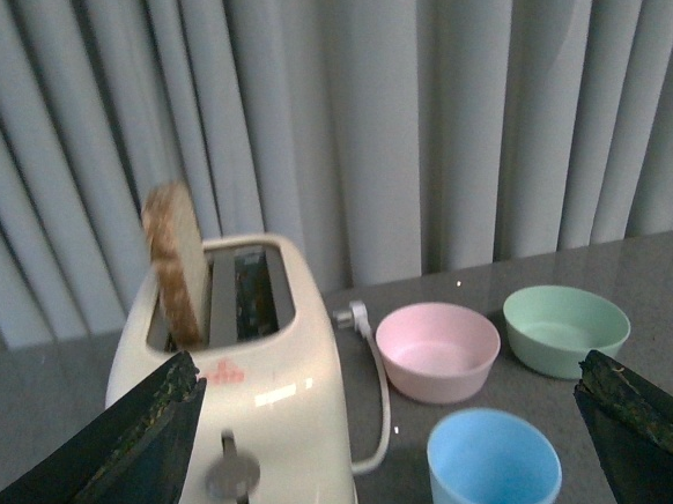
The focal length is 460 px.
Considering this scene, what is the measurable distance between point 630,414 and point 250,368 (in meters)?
0.183

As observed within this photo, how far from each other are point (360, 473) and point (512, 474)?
4.66 inches

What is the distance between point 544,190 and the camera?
61.5cm

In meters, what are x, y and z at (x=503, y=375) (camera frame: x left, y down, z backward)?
(-0.164, 0.121, -0.448)

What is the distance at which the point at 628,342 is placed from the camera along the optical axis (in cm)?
48.0

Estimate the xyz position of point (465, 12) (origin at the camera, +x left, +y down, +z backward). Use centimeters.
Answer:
(-14.0, -26.0, -50.1)

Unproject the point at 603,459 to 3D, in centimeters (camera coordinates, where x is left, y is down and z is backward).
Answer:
(-5.3, 4.1, -8.9)

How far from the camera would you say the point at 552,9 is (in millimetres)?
507

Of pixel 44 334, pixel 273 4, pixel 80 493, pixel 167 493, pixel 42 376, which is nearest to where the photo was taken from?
pixel 80 493

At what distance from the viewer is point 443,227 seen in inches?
25.42

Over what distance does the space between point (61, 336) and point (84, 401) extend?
0.133m

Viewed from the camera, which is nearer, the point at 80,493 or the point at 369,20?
the point at 80,493

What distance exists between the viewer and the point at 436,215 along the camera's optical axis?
64.6 centimetres

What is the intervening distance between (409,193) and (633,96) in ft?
1.001

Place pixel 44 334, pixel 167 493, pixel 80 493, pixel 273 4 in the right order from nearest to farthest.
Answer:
pixel 80 493 < pixel 167 493 < pixel 273 4 < pixel 44 334

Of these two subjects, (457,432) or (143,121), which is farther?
(143,121)

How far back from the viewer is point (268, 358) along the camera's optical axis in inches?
9.45

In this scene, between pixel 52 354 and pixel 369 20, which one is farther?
pixel 52 354

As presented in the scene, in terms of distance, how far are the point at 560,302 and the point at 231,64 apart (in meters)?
0.431

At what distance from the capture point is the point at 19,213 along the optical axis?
0.482 metres

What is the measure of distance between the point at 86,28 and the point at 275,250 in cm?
29.2

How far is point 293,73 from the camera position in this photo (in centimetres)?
51.1

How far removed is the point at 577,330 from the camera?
1.603ft
